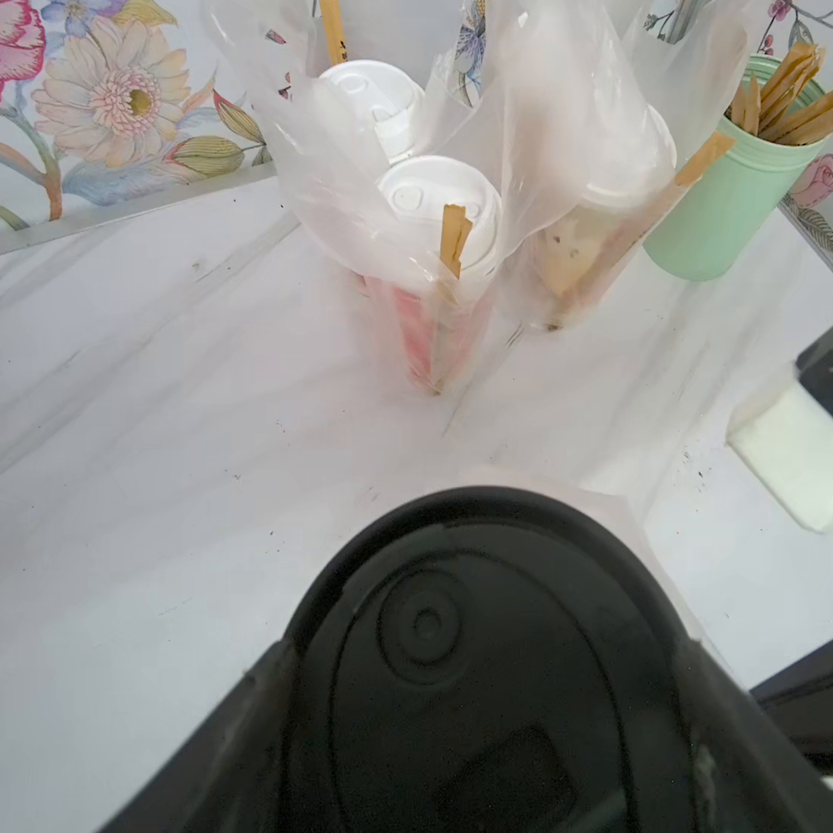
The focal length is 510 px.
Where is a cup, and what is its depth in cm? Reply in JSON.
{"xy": [713, 222], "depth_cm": 44.7}
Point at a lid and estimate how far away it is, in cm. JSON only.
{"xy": [377, 88], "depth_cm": 32.8}
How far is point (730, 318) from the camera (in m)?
0.502
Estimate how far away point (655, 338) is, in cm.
48.5
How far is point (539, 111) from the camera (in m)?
0.291
